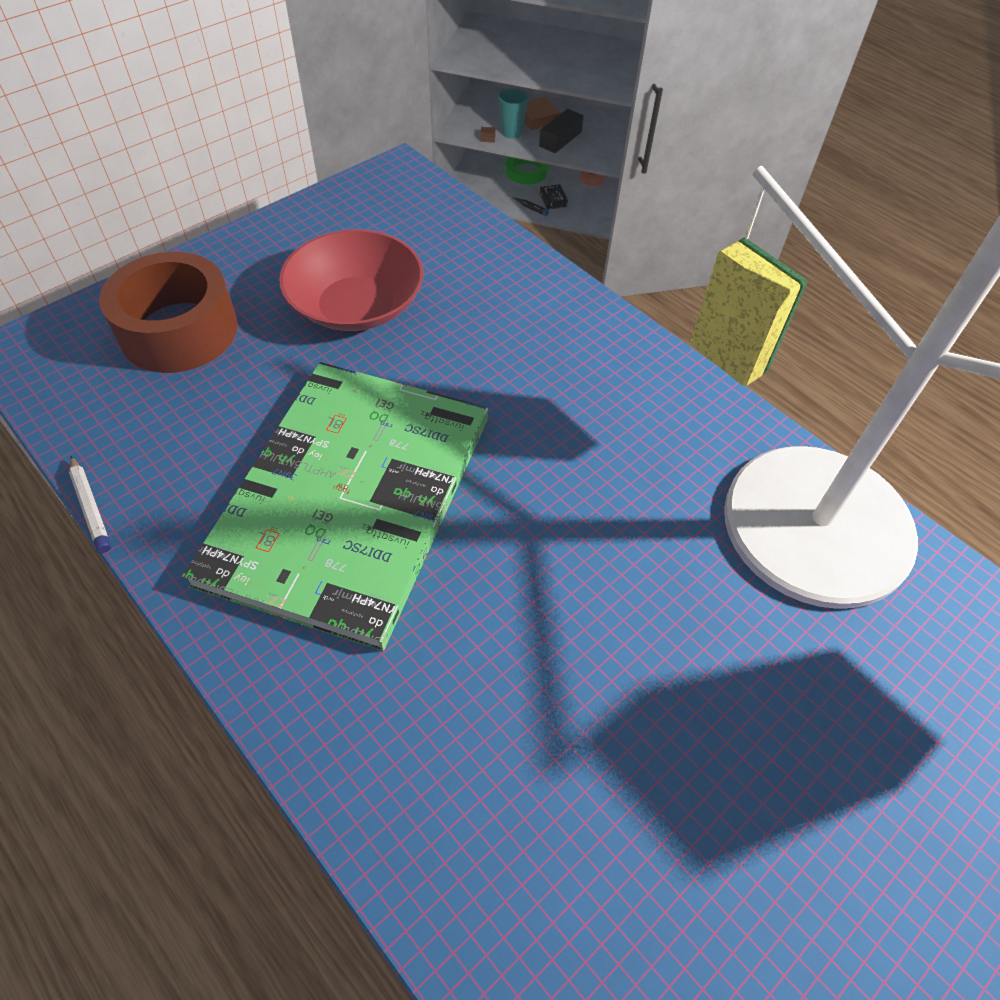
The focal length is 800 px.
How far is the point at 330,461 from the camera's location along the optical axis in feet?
2.085

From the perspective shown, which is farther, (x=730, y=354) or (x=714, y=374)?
(x=714, y=374)

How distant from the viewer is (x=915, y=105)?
233.3 centimetres

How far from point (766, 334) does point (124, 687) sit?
1.143m

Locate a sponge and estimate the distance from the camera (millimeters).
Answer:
(746, 310), 539 millimeters

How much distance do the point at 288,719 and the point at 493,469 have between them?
0.823 feet

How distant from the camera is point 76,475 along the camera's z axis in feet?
2.064

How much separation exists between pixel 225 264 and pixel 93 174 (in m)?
0.303

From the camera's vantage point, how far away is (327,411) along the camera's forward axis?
665 millimetres

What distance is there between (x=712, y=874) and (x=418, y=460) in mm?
358

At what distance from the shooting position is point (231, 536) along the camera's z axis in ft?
1.947

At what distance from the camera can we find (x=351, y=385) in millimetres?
682

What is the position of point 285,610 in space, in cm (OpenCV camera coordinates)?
(-15.0, 7.8, 56.1)

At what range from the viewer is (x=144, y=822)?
1.157 m

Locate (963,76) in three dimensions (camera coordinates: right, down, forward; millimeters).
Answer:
(1411, -1290, 2436)

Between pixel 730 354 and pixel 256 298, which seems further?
pixel 256 298

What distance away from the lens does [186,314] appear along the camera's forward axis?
0.681 m

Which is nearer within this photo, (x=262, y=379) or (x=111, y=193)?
(x=262, y=379)
